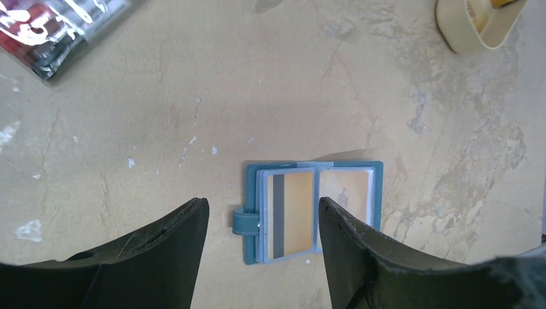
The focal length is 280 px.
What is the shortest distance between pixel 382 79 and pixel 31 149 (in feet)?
1.154

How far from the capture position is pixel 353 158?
0.328m

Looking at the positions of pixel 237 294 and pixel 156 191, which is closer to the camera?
pixel 156 191

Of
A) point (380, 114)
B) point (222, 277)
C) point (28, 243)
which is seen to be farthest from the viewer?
point (380, 114)

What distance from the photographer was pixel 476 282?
38 mm

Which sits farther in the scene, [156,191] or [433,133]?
[433,133]

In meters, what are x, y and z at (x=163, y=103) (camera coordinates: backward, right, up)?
(-0.239, -0.098, 0.047)

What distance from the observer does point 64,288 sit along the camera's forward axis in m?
0.047

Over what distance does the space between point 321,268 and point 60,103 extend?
0.976 ft

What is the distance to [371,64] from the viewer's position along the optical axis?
32.9 cm

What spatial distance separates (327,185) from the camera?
296 mm

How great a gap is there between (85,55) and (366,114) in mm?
284

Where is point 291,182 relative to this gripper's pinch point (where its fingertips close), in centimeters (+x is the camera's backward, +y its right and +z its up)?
(-13.2, 2.2, -0.1)

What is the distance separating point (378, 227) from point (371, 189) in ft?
0.153

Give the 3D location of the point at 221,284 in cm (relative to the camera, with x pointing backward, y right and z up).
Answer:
(-27.4, -5.5, -12.6)

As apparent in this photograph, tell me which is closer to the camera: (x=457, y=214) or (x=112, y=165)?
(x=112, y=165)

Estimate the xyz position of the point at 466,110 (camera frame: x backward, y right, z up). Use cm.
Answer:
(-41.0, 28.3, 7.0)

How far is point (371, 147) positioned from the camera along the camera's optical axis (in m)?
0.338

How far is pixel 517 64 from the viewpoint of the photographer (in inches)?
17.96

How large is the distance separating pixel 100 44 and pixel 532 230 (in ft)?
2.383

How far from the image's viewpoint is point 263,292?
293 mm

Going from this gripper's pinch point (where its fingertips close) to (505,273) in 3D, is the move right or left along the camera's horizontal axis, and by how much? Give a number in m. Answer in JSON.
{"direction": "right", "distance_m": 0.036}

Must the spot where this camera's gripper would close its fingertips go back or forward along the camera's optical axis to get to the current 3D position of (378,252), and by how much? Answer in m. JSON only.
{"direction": "back", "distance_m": 0.072}

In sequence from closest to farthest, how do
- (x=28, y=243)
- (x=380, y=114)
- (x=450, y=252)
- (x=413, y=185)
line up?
1. (x=28, y=243)
2. (x=380, y=114)
3. (x=413, y=185)
4. (x=450, y=252)

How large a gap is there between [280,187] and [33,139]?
0.202 metres

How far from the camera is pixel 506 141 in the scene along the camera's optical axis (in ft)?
1.509

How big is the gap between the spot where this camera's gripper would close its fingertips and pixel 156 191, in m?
0.136
